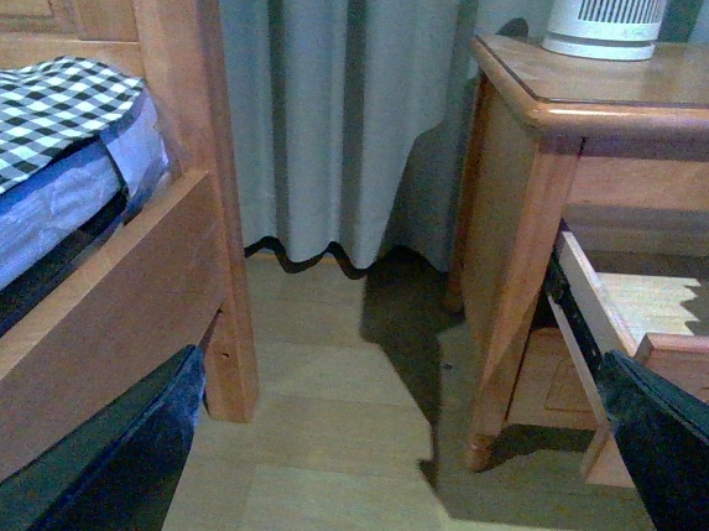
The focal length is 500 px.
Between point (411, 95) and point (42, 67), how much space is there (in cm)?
58.7

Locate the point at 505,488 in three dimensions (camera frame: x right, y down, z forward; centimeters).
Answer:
(19.3, 28.4, 62.7)

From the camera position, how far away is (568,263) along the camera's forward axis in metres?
0.416

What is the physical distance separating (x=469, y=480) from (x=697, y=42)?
70.3 cm

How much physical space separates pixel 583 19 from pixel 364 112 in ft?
1.256

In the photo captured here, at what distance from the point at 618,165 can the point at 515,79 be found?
125 mm

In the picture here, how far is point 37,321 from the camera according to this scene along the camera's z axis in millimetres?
279

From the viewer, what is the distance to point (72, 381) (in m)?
0.295

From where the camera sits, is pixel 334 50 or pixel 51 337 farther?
pixel 334 50

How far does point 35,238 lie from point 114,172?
0.315ft

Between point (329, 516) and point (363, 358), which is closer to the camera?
point (329, 516)

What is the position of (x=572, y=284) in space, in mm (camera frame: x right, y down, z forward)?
(180, 15, 406)

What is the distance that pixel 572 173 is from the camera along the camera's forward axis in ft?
1.356

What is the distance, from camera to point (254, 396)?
28.33 inches

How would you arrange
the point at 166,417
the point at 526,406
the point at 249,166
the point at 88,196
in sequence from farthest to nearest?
1. the point at 249,166
2. the point at 526,406
3. the point at 88,196
4. the point at 166,417

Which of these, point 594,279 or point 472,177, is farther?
point 472,177

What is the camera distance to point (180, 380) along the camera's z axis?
0.089m

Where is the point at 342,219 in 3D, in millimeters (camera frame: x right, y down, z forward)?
(-26, -95, 1027)

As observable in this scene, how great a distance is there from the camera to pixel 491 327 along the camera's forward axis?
51.7 centimetres

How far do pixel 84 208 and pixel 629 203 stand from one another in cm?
43.9

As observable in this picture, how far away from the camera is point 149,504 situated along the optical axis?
0.081 m

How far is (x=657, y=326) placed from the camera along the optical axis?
41.6 centimetres

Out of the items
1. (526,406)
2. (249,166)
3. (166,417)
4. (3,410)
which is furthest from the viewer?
(249,166)
